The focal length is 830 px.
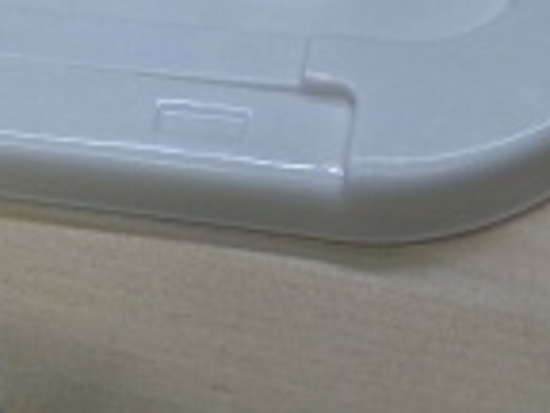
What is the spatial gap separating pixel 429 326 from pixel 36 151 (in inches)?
2.16

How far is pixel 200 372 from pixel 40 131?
0.122 ft

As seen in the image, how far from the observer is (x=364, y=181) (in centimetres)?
10.2

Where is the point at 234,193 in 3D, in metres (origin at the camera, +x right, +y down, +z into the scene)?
(-0.005, -0.001, 0.106)

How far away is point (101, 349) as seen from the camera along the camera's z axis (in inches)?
4.11

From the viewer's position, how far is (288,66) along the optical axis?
0.112m

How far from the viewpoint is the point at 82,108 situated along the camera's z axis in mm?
111

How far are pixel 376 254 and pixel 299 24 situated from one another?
1.43 inches

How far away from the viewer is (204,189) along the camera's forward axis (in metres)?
0.107

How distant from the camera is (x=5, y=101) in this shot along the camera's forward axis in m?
0.112

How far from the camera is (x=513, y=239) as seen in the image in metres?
0.109

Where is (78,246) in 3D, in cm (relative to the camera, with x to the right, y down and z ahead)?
(-2.6, 0.6, 11.2)

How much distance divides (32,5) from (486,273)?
76 millimetres

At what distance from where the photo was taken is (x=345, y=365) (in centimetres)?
10.1

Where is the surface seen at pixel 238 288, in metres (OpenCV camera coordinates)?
(-0.005, 0.011, 0.108)

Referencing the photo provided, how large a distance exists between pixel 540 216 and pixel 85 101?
0.204 ft

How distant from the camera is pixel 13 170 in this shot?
0.111m

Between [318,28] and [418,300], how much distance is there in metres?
0.042
